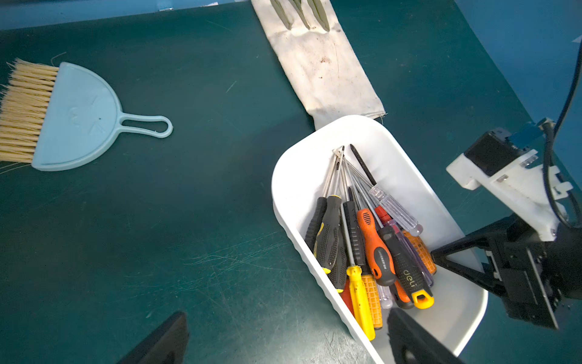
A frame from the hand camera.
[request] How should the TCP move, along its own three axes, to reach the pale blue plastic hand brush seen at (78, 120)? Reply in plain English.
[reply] The fingertips need to go 222 mm left, 53 mm up and 162 mm forward.
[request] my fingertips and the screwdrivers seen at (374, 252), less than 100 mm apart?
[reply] No
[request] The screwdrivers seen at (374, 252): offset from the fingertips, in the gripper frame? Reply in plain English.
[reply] In the gripper's frame, the offset from the fingertips to the screwdrivers seen at (374, 252) is 98 mm right, 76 mm down and 114 mm forward.
